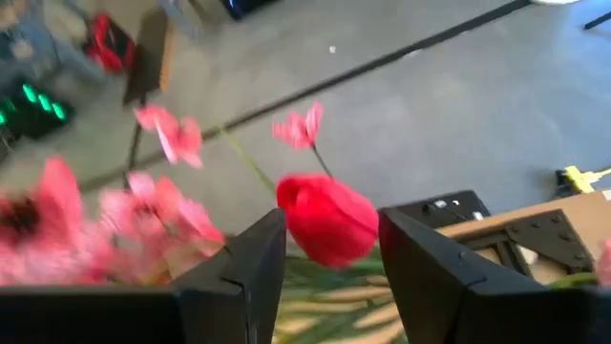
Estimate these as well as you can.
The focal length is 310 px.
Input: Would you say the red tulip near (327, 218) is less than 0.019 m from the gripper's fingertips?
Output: yes
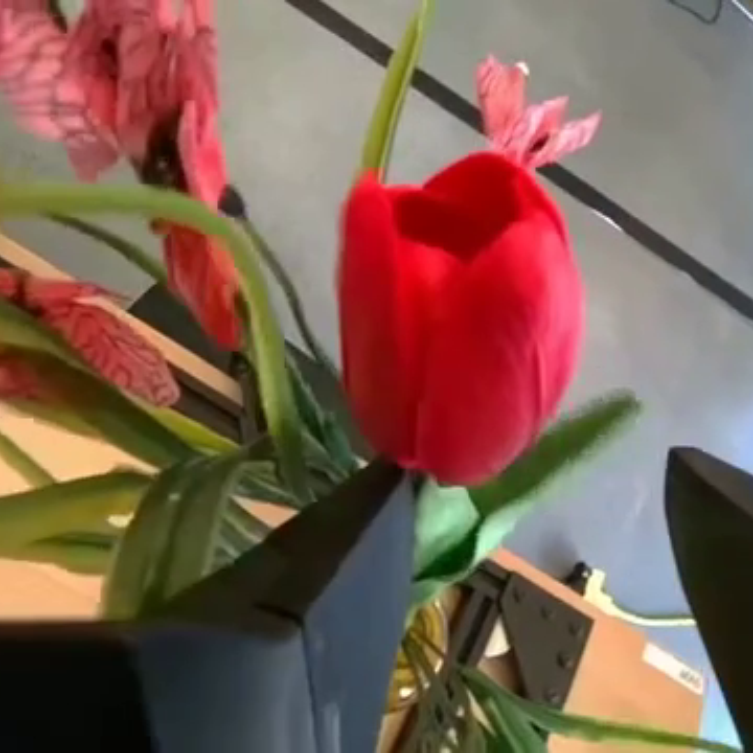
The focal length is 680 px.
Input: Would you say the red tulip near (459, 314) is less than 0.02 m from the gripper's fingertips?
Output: no
